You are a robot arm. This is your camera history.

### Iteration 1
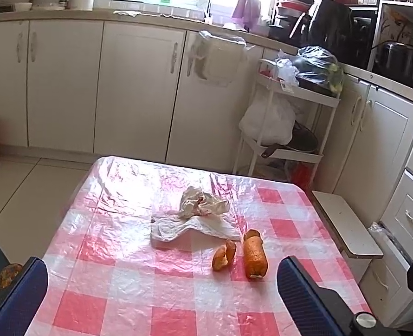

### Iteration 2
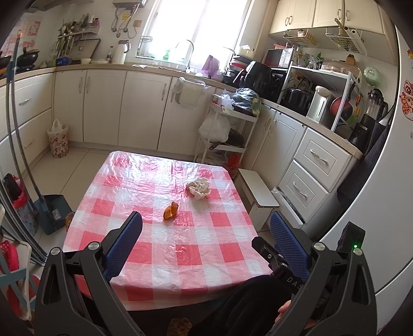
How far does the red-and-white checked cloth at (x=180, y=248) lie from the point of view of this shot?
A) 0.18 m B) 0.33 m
B) 0.33 m
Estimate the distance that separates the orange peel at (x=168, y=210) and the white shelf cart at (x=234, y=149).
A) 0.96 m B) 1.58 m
A) 0.96 m
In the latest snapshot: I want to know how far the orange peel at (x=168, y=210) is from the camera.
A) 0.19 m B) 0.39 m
B) 0.39 m
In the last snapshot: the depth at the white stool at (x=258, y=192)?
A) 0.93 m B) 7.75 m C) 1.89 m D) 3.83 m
A) 0.93 m
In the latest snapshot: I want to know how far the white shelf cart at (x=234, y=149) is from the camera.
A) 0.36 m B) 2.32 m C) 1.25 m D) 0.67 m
C) 1.25 m
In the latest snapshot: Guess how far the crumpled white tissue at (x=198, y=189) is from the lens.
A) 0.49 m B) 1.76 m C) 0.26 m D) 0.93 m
A) 0.49 m
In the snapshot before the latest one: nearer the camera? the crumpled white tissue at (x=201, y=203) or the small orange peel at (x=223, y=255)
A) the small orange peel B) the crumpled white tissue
A) the small orange peel
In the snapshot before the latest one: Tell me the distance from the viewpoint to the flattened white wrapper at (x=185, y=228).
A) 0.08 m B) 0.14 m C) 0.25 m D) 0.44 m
D) 0.44 m
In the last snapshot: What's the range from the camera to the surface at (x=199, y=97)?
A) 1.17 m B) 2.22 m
A) 1.17 m
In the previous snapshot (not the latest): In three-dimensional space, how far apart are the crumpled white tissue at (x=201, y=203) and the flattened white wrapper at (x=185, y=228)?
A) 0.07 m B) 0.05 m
A) 0.07 m
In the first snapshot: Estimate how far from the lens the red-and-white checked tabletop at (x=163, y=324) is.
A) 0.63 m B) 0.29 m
B) 0.29 m
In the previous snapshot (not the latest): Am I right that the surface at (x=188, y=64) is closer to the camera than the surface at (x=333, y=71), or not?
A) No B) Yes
A) No
